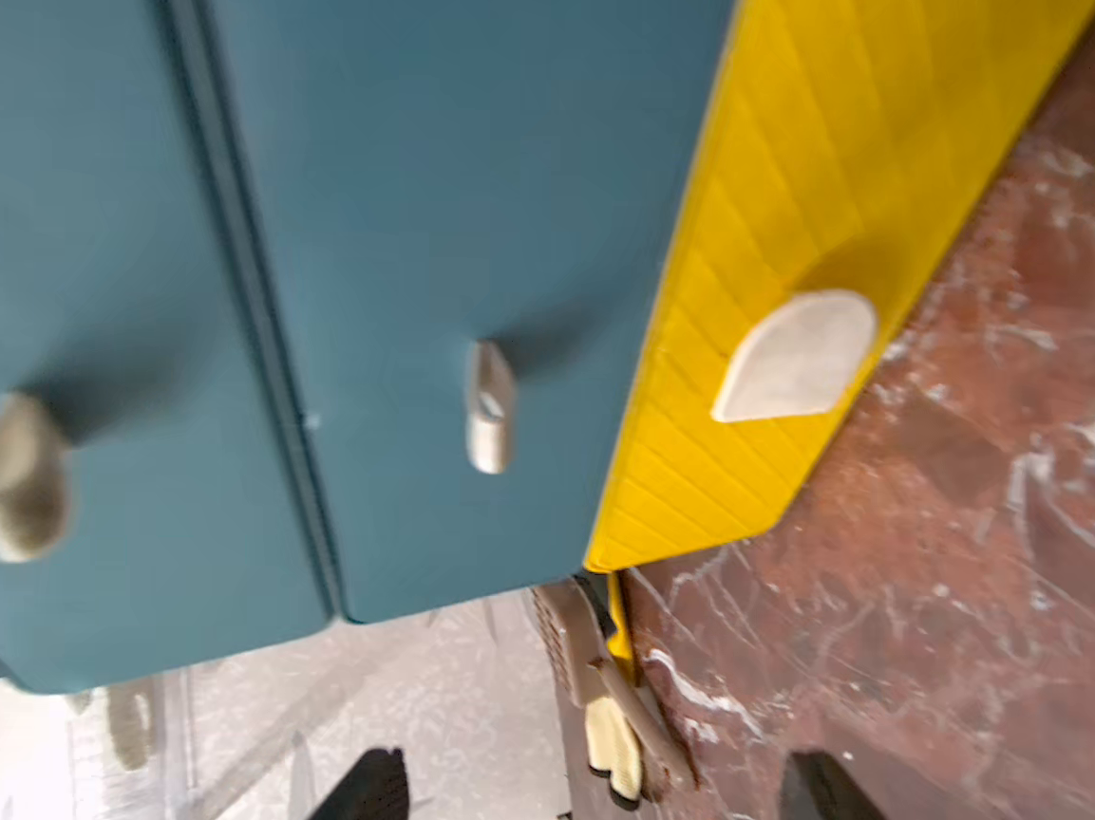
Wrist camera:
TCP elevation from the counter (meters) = 0.112
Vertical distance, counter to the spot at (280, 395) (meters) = 0.153
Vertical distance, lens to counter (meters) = 0.137
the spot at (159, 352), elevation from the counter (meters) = 0.170
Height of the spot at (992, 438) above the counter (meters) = 0.000
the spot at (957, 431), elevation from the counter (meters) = 0.000
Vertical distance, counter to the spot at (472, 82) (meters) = 0.118
